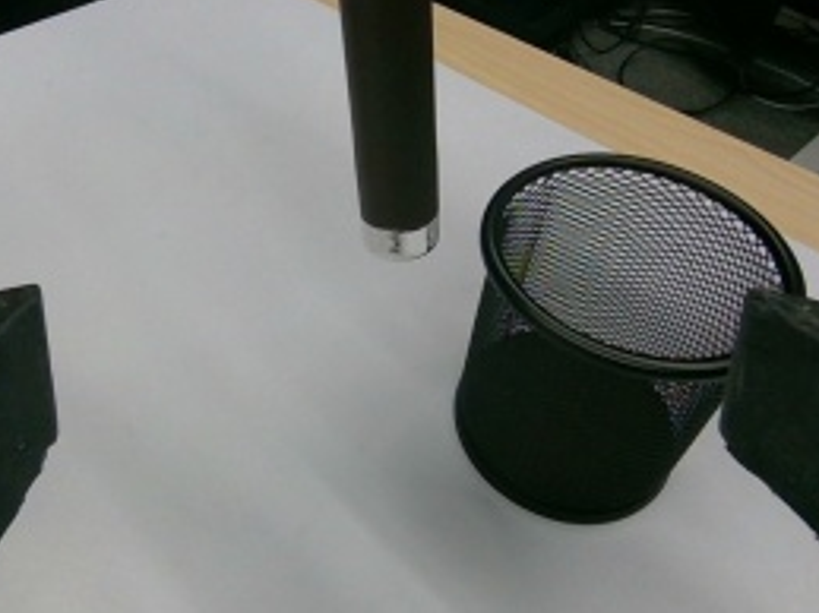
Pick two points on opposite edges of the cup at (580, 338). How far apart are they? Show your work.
Physical size: about 12.5 cm
Opposite edges: (484, 472), (696, 177)
Apparent size = sqrt((696 - 484)^2 + (472 - 177)^2) = 363 px
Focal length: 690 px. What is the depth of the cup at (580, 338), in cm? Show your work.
Distance from the camera = focal length * physical size / apparent size = 690 * 12.5 / 363 = 23.8 cm
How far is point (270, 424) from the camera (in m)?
0.27
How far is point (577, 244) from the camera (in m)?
0.24
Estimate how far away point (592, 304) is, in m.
0.25
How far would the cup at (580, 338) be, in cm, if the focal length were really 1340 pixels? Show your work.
Distance from the camera = focal length * physical size / apparent size = 1340 * 12.5 / 363 = 46.1 cm
